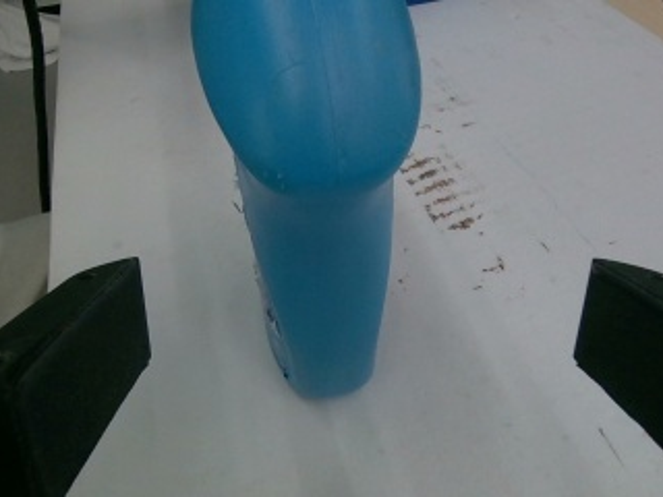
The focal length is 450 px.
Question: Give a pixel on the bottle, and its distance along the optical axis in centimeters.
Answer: (320, 208), 10.2 cm

